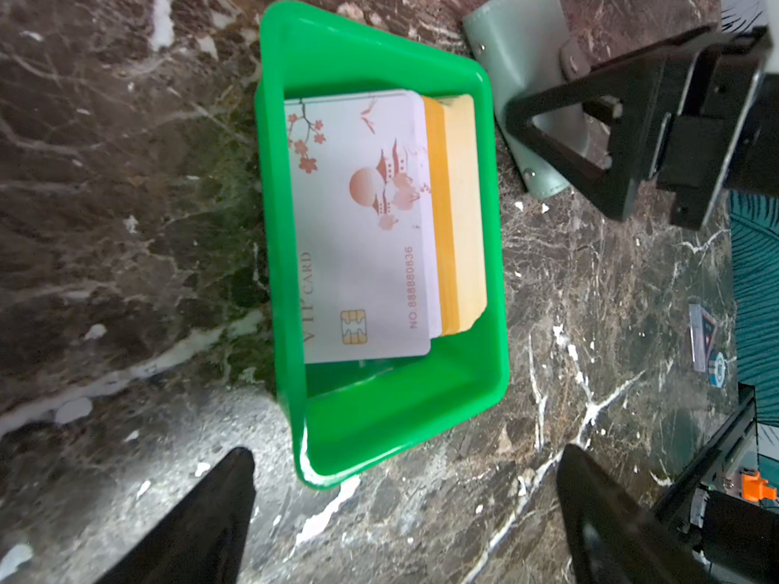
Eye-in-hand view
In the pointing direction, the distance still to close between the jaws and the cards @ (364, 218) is 6.3 cm.
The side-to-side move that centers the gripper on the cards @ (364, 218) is 1.2 cm left.
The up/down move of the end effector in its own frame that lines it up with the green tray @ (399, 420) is 2.4 cm down.
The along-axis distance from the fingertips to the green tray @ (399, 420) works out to 3.4 cm.
